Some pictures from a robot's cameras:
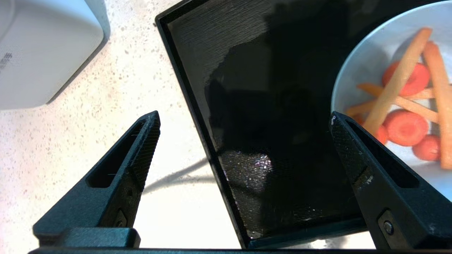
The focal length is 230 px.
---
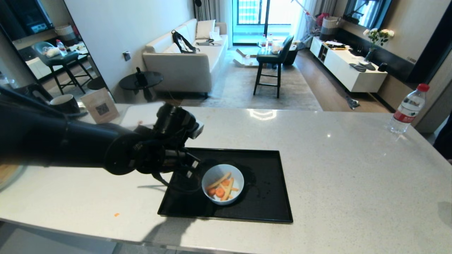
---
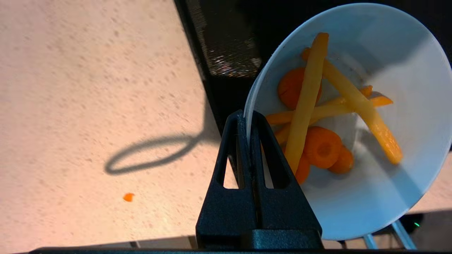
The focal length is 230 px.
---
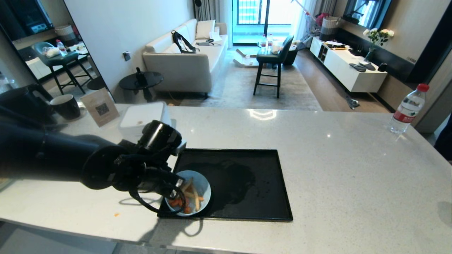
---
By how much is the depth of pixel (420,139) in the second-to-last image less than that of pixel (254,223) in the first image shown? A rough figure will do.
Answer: 9 cm
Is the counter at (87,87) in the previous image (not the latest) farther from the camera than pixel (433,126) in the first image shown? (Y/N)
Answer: Y
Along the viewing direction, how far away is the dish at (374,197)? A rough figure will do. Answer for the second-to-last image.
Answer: 16 cm
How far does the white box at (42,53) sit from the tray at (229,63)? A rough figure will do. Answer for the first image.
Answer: 18 cm
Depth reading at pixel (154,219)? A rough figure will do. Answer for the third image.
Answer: 24 cm
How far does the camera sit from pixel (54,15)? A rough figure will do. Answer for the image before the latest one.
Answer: 20 cm
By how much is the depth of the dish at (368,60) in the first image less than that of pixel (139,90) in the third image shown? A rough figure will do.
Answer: 4 cm
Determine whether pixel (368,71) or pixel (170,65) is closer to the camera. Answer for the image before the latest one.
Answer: pixel (368,71)
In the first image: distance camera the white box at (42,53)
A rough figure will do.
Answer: 21 cm
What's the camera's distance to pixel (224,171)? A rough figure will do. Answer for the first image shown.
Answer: 23 cm
